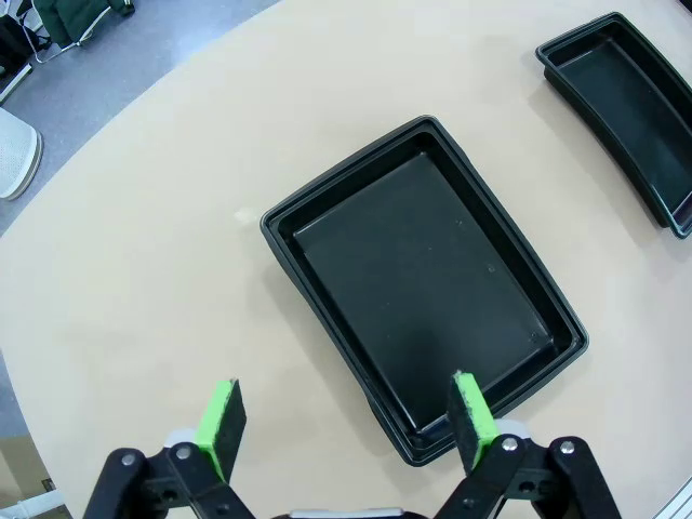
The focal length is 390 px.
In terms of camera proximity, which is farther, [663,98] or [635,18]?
[635,18]

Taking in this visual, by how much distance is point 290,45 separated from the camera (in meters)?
0.311

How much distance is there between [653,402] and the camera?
223mm

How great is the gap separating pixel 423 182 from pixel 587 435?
0.224m

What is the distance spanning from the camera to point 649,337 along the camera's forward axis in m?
0.233

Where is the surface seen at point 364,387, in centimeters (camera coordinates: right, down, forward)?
(1.1, 7.3, 22.4)

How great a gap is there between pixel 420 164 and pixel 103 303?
283 mm

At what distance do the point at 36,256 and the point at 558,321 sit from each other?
466 millimetres

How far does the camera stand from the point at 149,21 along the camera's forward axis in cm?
145.8

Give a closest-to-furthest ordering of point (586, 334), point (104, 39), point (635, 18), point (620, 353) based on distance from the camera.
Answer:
point (586, 334), point (620, 353), point (635, 18), point (104, 39)

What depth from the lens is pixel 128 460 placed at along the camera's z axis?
86mm

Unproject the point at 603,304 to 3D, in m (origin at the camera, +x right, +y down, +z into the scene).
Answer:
(0.189, 0.029, 0.243)

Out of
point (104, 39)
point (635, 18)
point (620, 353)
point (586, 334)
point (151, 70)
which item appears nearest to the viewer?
point (586, 334)

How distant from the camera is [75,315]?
29.1cm

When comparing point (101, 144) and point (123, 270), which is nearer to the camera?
point (123, 270)

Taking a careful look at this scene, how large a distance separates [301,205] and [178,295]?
12.1 cm

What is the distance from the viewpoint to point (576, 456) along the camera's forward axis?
8.2 cm

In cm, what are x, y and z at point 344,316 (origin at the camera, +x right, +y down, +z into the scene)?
(-0.2, 3.5, 26.1)

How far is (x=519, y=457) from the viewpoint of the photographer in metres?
0.085

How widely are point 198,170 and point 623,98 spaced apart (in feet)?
1.246

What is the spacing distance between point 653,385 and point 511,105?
251 mm

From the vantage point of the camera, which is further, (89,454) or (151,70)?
(151,70)

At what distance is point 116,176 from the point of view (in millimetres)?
310
